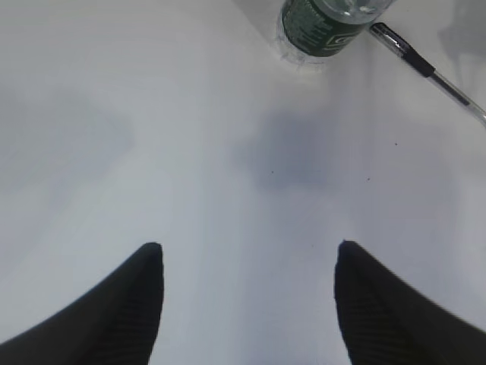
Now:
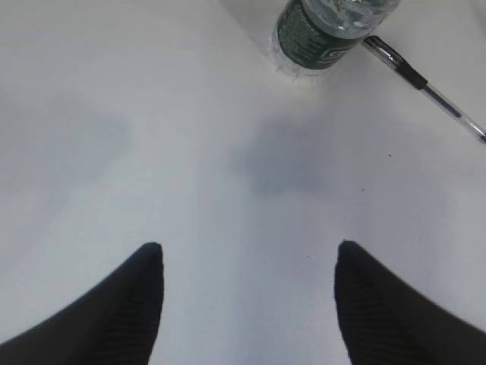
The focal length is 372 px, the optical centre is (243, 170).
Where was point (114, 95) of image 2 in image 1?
[118, 85]
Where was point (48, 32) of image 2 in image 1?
[51, 21]
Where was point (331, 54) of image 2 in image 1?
[337, 40]
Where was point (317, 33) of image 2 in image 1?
[323, 19]
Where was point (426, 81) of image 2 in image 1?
[433, 69]
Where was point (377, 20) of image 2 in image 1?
[384, 4]
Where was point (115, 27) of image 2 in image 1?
[118, 16]
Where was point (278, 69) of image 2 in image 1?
[282, 57]
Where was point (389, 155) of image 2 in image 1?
[396, 144]
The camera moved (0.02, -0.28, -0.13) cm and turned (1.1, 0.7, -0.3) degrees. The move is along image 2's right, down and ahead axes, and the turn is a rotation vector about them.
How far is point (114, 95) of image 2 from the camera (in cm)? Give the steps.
Match in image 1: (118, 85)
Lens distortion: small
With the camera's turn undone = (118, 85) rotated by (-1.1, -0.7, 0.3) degrees = (114, 91)
Disparity in y = 91 - 95 = -4 px, too small to triangulate
Estimated depth: about 29.4 cm
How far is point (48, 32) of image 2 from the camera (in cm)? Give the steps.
Match in image 1: (51, 21)
Lens distortion: small
With the camera's turn undone = (51, 21) rotated by (-1.1, -0.7, 0.3) degrees = (47, 27)
Disparity in y = 27 - 32 = -5 px, too small to triangulate
Estimated depth: about 29.0 cm
